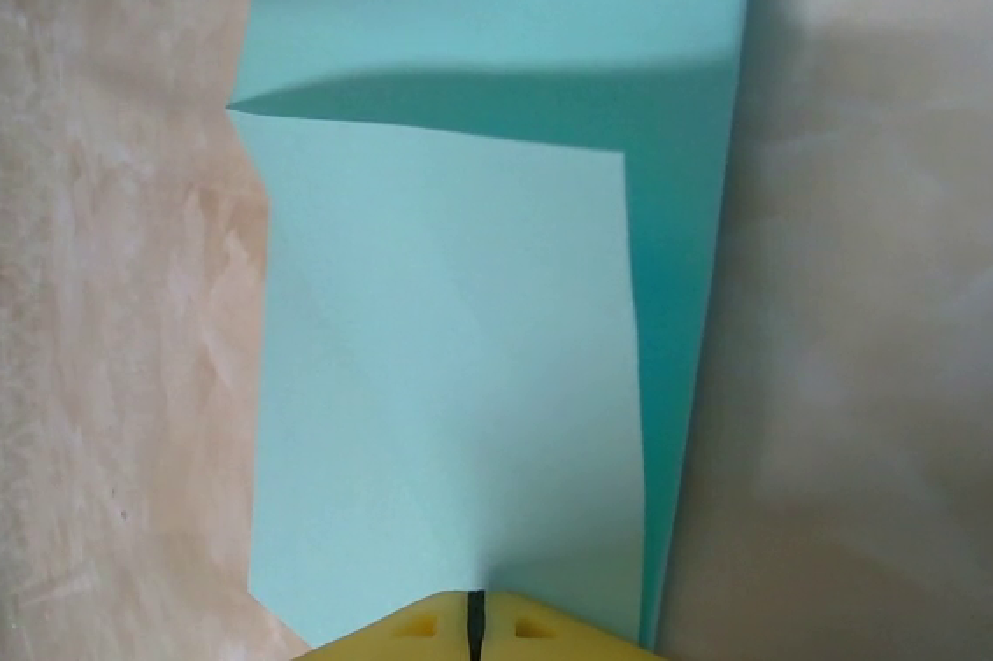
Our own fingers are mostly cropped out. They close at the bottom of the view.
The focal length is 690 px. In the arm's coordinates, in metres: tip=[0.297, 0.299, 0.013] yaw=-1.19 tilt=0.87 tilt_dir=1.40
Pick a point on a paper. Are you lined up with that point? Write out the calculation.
Paper: pixel (453, 437)
Going straight down, the gripper lands at: (504, 621)
Gap right in the image ≈ -0.006 m
Gap up in the image ≈ 0.026 m
Image right, in the arm's axes = (cos(yaw), sin(yaw)) = (cos(-1.19), sin(-1.19)) = (0.372, -0.928)
Image up, in the arm's axes = (-sin(yaw), cos(yaw)) = (0.928, 0.372)
Move = gap right × image right + gap up × image up = -0.006 × (0.372, -0.928) + 0.026 × (0.928, 0.372) = (0.022, 0.015) m
Goal = tip + move = (0.297, 0.299) + (0.022, 0.015) = (0.319, 0.314) m
Length of the move = √(0.022² + 0.015²) = 0.027 m
Lined up (within 0.02 m)? 0.027 ≥ 0.02, so no
